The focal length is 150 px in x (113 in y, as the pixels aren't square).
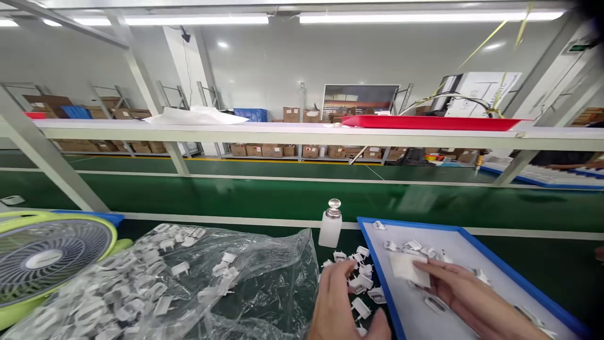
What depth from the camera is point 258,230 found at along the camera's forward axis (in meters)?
0.589

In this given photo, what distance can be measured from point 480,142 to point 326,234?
1.759ft

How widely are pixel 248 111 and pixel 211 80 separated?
1165 mm

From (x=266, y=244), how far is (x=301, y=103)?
9.977ft

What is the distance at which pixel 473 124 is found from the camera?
38.4 cm

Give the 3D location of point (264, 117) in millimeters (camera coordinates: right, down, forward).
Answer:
(-717, -1388, 3014)

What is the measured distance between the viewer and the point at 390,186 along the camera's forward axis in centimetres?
147.3

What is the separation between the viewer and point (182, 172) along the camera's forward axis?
96.5 centimetres

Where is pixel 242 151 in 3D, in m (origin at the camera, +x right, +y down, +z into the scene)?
(-1.349, -0.544, 3.473)

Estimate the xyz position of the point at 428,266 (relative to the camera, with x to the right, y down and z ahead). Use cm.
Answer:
(23.1, 23.1, 26.4)

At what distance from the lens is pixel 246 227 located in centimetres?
58.9

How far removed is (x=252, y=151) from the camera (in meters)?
3.435

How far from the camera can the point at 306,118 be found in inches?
112.86

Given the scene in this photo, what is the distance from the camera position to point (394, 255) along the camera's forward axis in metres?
0.297

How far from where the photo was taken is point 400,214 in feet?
4.726
